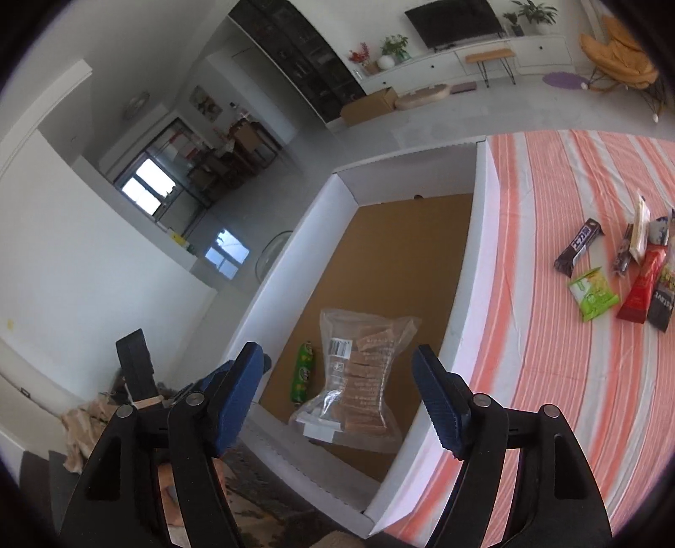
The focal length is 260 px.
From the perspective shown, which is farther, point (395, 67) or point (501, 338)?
point (395, 67)

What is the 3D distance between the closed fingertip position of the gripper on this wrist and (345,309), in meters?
0.267

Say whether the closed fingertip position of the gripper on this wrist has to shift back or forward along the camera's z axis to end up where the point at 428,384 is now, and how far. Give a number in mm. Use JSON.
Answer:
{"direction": "back", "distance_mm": 39}

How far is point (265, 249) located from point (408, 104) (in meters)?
1.940

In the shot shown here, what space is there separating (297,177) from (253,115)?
1.967 metres

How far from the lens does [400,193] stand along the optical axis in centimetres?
44.6

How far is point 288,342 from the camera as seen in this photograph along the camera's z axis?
1.416ft

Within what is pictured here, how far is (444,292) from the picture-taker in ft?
1.009

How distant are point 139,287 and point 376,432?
6.465ft

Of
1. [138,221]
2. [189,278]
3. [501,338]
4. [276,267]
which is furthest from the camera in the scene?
[138,221]

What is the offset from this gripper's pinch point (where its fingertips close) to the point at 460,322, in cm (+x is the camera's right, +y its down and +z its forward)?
(9.5, -0.4, 4.9)

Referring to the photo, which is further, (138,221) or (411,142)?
(138,221)

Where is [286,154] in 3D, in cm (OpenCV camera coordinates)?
(-69.9, -185.7, 352.2)

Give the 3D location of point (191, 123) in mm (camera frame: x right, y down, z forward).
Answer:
(-2788, -3056, 3885)

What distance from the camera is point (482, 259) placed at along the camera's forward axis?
20.1 cm

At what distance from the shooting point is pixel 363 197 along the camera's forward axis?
505 mm

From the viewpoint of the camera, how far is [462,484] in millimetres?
42

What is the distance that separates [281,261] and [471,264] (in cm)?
30.8

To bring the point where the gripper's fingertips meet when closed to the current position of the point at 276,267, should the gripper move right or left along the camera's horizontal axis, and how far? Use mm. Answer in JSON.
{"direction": "left", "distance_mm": 96}

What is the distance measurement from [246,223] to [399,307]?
269.8 cm

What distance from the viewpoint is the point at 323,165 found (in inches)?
94.69

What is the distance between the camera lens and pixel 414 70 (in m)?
1.904

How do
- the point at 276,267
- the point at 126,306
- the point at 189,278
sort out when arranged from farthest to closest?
the point at 189,278
the point at 126,306
the point at 276,267

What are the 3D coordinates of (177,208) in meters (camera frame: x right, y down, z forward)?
(-2.771, -1.247, 3.903)

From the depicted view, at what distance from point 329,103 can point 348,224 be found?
3.050 m

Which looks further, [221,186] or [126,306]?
[221,186]

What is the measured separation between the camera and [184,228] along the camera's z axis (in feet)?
13.201
